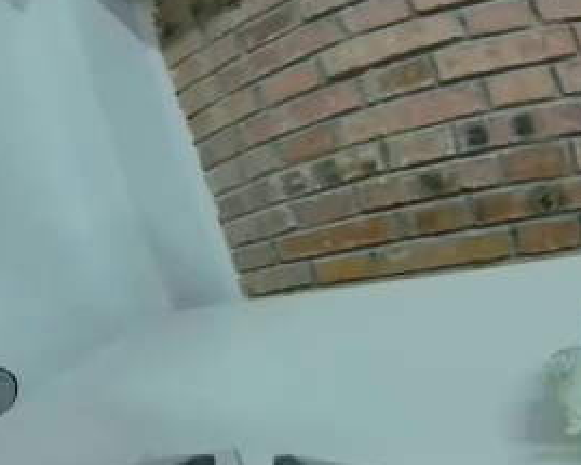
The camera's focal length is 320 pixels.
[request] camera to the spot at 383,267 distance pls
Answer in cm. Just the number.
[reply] 60.8
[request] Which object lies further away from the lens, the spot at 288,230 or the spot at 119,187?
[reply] spot at 288,230
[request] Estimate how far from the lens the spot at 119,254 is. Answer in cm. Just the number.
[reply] 55.3
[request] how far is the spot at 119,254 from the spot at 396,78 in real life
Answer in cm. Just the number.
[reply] 57.2
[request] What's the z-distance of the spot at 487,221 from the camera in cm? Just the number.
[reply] 53.3
